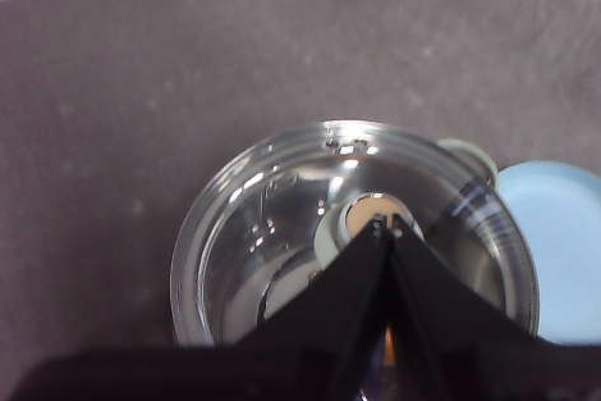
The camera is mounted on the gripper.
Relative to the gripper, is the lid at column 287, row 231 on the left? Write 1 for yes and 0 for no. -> 1
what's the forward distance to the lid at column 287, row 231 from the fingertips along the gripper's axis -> 11.2 in.
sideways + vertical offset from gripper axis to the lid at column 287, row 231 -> Left 3.1 in, down 6.9 in.
